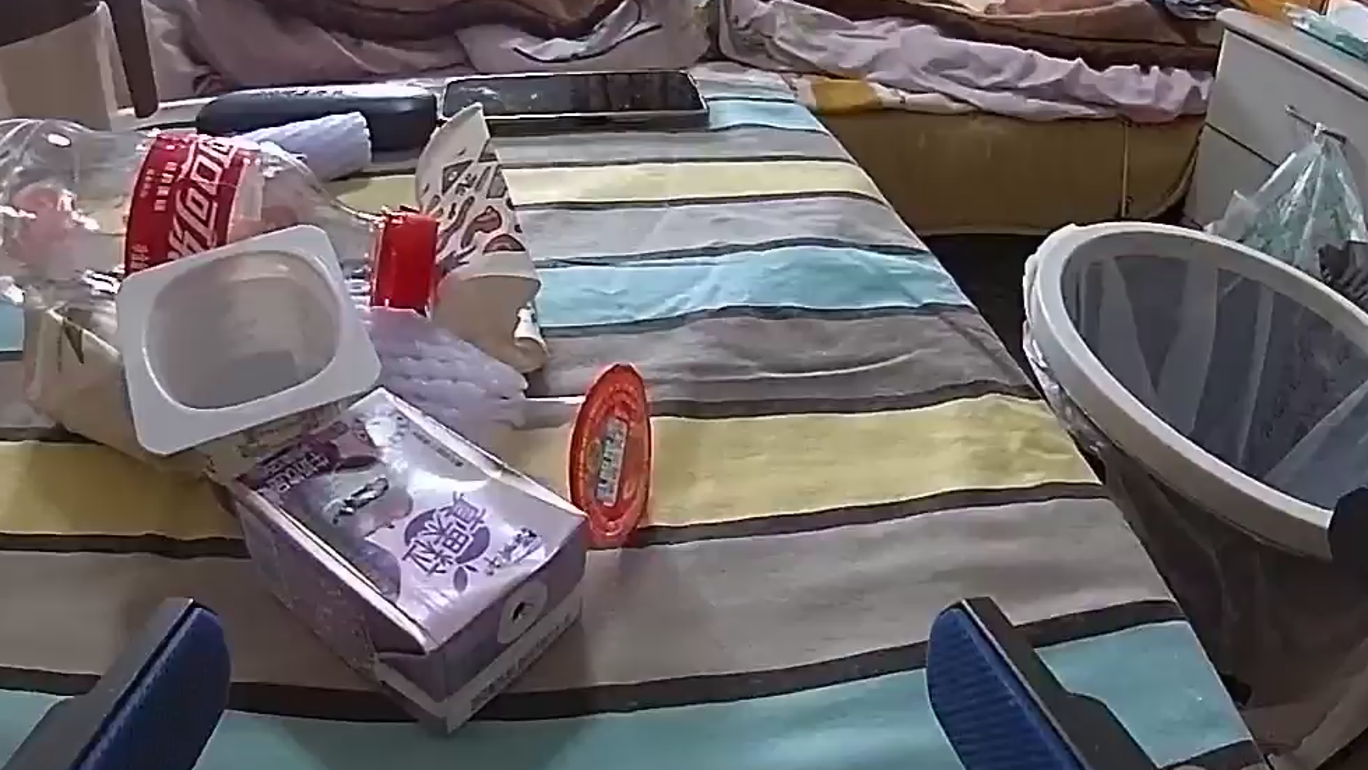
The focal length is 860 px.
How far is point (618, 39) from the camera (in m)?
0.92
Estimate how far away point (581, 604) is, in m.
0.20
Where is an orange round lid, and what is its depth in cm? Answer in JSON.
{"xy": [612, 456], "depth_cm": 21.5}
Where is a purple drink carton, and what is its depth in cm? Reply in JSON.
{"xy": [414, 554], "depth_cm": 17.2}
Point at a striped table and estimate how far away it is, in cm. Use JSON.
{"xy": [731, 274], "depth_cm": 33.3}
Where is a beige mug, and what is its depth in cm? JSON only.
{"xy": [48, 37], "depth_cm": 40.1}
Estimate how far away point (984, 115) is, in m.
0.92
